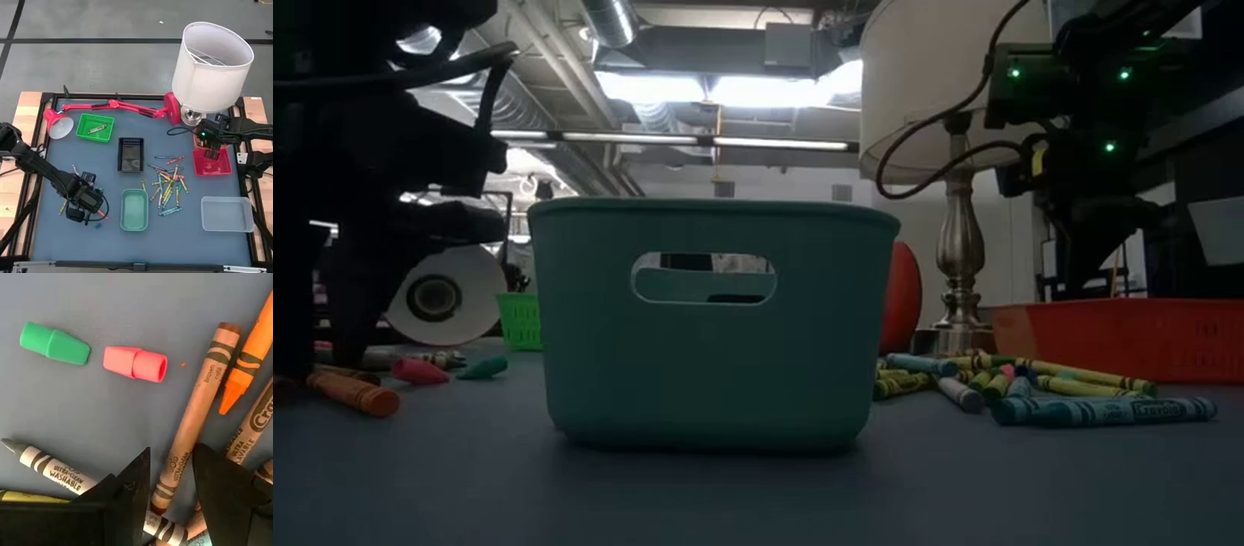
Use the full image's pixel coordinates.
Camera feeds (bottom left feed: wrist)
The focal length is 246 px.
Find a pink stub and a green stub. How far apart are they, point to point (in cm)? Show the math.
Pink stub: at (136, 363), depth ~ 9.1 cm
Green stub: at (54, 344), depth ~ 9.1 cm
Gap across the image ~ 3.1 cm
Depth gap = 9.1 - 9.1 = 0.0 cm
Distance = sqrt(gap across the image**2 + depth gap**2) = sqrt(3.1**2 + 0.0**2) = 3.1 cm
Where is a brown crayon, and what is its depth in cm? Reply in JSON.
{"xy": [193, 417], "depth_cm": 9.5}
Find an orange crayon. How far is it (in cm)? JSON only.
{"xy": [265, 334], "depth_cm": 8.4}
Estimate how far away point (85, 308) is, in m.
0.094
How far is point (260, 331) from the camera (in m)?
0.084
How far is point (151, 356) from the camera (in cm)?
9.0
